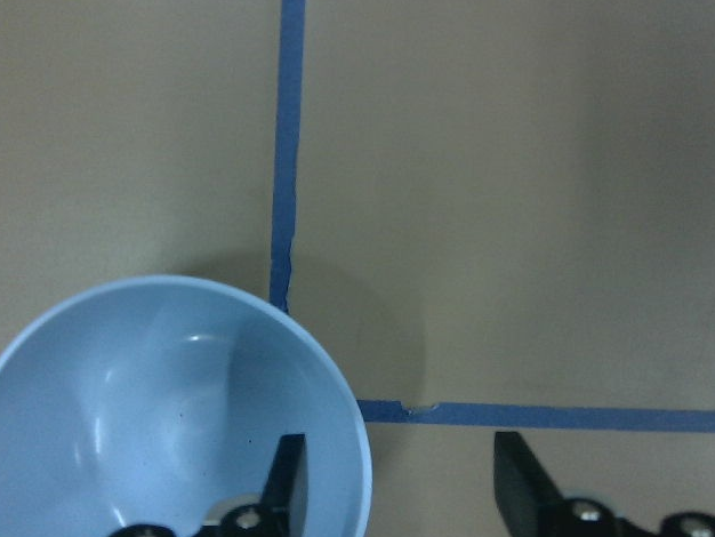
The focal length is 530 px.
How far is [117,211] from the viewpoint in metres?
0.23

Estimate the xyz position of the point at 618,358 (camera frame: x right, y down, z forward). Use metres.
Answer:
(0.118, 0.041, 0.239)

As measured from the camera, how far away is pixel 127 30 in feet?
0.75

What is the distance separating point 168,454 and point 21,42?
0.621 ft

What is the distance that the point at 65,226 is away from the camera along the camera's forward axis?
233 millimetres

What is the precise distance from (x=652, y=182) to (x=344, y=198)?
0.452 ft

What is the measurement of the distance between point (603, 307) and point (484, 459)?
87 millimetres

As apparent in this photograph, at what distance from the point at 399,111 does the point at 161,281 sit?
12.4 centimetres

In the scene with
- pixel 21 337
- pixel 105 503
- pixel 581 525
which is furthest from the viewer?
pixel 105 503

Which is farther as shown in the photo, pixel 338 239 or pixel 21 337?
pixel 338 239

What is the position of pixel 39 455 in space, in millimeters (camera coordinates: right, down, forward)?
(-119, 70, 197)

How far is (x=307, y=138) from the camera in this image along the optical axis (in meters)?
0.23

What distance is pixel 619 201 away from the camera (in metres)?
0.23

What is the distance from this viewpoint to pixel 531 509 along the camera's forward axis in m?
0.12

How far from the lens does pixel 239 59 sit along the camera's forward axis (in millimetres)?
230

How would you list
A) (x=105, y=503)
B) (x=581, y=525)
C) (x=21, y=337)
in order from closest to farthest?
(x=581, y=525) → (x=21, y=337) → (x=105, y=503)

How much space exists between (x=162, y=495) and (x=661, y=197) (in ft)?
0.84

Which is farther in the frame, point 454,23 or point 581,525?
point 454,23

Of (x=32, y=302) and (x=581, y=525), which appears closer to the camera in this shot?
(x=581, y=525)

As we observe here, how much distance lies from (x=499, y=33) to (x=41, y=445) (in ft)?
0.82

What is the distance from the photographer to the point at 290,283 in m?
0.23

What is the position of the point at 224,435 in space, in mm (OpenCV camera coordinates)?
(-58, 73, 232)

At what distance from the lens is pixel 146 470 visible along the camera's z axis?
0.23m
